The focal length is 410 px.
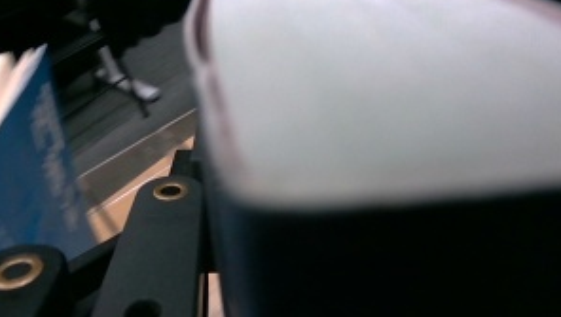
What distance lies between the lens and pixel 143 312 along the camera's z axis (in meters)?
0.056

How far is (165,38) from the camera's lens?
7.909ft

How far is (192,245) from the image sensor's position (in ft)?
0.215

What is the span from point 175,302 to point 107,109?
2011mm

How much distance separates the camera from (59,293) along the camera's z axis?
0.059m

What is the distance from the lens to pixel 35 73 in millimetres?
219

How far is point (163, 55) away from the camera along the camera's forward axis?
2.240 meters

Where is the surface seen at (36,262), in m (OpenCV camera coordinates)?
(-0.037, 0.016, 0.060)

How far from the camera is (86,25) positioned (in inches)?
65.94

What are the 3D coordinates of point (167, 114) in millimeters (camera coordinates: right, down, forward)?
(-503, -194, 1791)

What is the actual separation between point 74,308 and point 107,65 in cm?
222.7

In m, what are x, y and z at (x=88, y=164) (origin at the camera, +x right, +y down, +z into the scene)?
(-0.772, 0.023, 1.593)

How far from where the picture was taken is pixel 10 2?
48.84 inches

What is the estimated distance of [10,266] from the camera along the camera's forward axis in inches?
2.35
